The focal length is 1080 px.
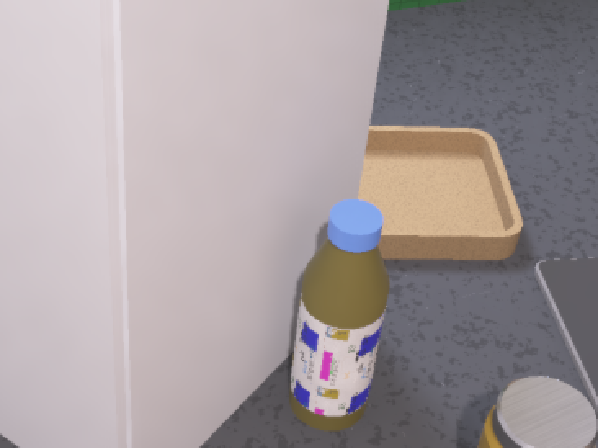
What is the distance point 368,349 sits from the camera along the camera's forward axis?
64.9 cm

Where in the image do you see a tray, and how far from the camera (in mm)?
(440, 193), 873 mm

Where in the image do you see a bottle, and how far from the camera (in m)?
(340, 319), 0.624 m

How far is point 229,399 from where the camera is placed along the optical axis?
0.681 meters

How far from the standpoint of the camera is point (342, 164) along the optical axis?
0.666m

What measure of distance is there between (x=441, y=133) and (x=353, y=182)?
0.748 ft

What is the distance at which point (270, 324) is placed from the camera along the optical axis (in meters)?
0.683

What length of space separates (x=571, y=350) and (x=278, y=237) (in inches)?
9.72

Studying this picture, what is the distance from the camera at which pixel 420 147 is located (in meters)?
0.911

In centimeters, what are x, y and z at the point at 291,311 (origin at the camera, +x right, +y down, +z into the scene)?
(-0.5, 5.7, 70.4)

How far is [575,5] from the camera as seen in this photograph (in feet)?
3.691

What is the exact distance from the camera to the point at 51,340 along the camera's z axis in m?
0.565

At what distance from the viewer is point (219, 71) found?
492 millimetres

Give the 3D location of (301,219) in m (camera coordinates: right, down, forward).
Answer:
(0.001, -0.002, 0.650)
